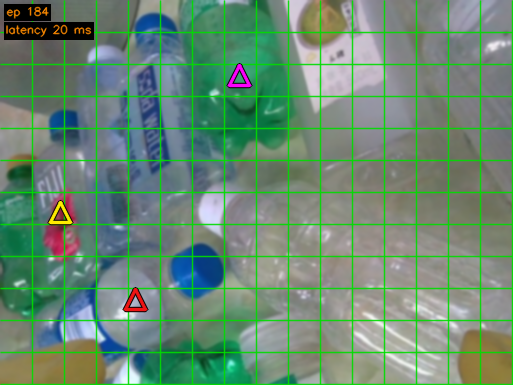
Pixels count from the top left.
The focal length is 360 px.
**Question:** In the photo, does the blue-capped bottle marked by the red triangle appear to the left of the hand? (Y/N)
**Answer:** Y

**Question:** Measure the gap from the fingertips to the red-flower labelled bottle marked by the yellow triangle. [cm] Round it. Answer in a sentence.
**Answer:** I'd put it at 24 cm.

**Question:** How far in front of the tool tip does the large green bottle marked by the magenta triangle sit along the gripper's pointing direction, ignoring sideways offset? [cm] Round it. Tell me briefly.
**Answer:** 13 cm from the fingertips.

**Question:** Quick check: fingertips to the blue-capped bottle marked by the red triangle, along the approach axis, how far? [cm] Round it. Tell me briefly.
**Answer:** Roughly 10 cm.

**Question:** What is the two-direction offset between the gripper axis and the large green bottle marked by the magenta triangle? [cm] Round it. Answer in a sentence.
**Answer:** That's 2 cm to the left and 6 cm up.

